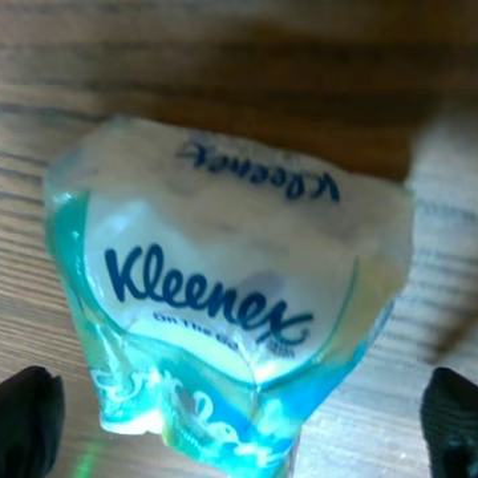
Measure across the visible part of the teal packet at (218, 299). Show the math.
Physical size: about 4.9 cm
Edges: (48, 244), (366, 347)
Size in the image = sqrt((366 - 48)^2 + (347 - 244)^2) = 334 px
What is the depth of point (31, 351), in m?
0.155
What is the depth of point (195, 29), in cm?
6.4
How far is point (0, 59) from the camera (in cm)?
7.7
